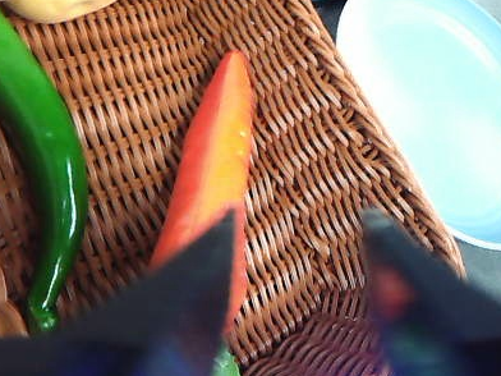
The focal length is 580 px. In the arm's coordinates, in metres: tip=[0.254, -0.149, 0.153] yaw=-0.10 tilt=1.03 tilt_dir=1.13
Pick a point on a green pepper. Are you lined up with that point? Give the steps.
Green pepper: pixel (3, 88)
Where the gripper would land if lowered vertically: (135, 342)
Gap right in the picture ≈ -0.072 m
Gap up in the picture ≈ 0.077 m
Picture right, in the arm's axes = (cos(yaw), sin(yaw)) = (cos(-0.10), sin(-0.10)) = (0.995, -0.100)
Picture up, in the arm's axes = (-sin(yaw), cos(yaw)) = (0.100, 0.995)
Move = gap right · picture right + gap up · picture up = -0.072 · (0.995, -0.100) + 0.077 · (0.100, 0.995) = (-0.064, 0.084) m
New position = tip + move = (0.254, -0.149) + (-0.064, 0.084) = (0.190, -0.065) m
Distance to move = √((-0.064)² + 0.084²) = 0.106 m
Lined up (within 0.02 m)? 0.106 ≥ 0.02, so no
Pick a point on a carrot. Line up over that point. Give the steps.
Carrot: pixel (207, 169)
Where the gripper would land if lowered vertically: (135, 342)
Gap right in the picture ≈ 0.012 m
Gap up in the picture ≈ 0.064 m
Picture right, in the arm's axes = (cos(yaw), sin(yaw)) = (cos(-0.10), sin(-0.10)) = (0.995, -0.100)
Picture up, in the arm's axes = (-sin(yaw), cos(yaw)) = (0.100, 0.995)
Move = gap right · picture right + gap up · picture up = 0.012 · (0.995, -0.100) + 0.064 · (0.100, 0.995) = (0.018, 0.062) m
New position = tip + move = (0.254, -0.149) + (0.018, 0.062) = (0.272, -0.087) m
Distance to move = √(0.018² + 0.062²) = 0.065 m
Lined up before the move (within 0.02 m)? 0.065 ≥ 0.02, so no
